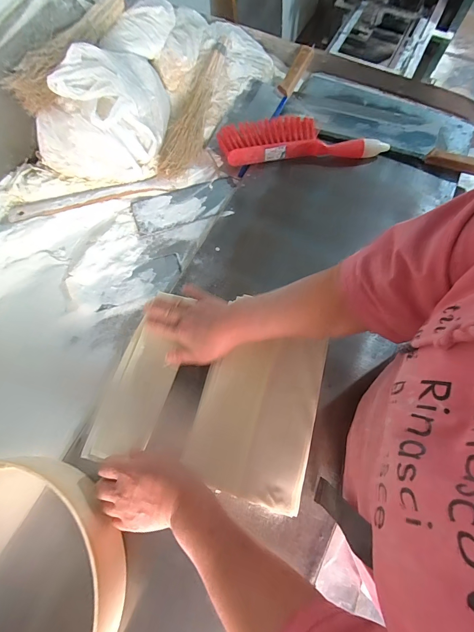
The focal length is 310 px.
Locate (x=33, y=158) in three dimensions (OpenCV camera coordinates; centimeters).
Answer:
(-39.3, -30.3, 60.6)

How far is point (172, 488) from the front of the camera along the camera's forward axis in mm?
351

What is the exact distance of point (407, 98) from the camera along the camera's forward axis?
0.653 meters

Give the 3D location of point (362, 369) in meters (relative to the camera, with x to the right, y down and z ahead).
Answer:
(0.188, 0.081, 0.471)

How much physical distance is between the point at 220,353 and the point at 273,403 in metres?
0.095

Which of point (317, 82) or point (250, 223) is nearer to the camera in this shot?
point (250, 223)

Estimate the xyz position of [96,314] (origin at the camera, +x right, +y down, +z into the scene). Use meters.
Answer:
(-0.237, -0.002, 0.529)

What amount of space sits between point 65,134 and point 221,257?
348 millimetres

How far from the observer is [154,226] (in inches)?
22.98

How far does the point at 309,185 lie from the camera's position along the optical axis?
1.881 ft

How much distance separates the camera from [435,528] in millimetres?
170

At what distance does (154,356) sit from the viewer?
465 mm

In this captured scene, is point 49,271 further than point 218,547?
Yes

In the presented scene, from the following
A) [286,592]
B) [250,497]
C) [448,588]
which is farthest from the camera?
[250,497]

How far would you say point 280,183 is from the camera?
0.571m

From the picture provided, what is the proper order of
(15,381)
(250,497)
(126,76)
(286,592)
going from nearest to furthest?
1. (286,592)
2. (250,497)
3. (15,381)
4. (126,76)

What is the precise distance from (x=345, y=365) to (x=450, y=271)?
0.794 ft

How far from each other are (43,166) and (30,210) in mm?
94

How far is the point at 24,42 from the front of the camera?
20.40 inches

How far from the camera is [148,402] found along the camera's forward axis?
45.1cm

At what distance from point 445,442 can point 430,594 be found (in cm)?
7.8

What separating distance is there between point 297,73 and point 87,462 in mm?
792

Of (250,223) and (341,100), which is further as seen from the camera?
(341,100)
